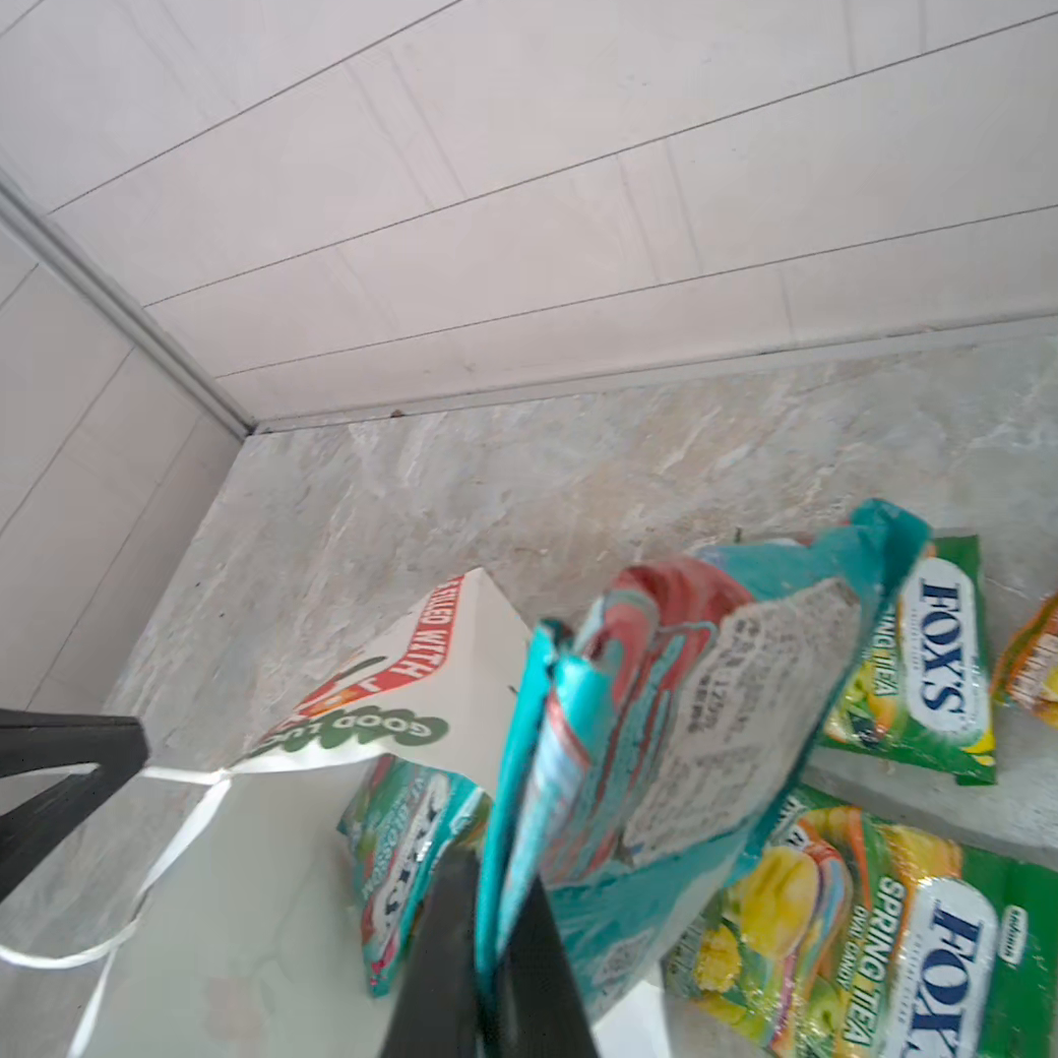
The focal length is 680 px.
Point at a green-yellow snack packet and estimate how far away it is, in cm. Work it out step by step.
Position in the image: (910, 712)
Edge pixels: (906, 762), (966, 534)
Size in pixels = sqrt((966 - 906)^2 + (762 - 534)^2) = 236 px
True size: about 13.6 cm
Distance from the camera = focal length * true size / size in pixels = 680 * 13.6 / 236 = 39.2 cm
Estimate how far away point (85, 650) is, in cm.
82.0
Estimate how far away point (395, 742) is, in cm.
26.5
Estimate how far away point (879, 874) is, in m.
0.347
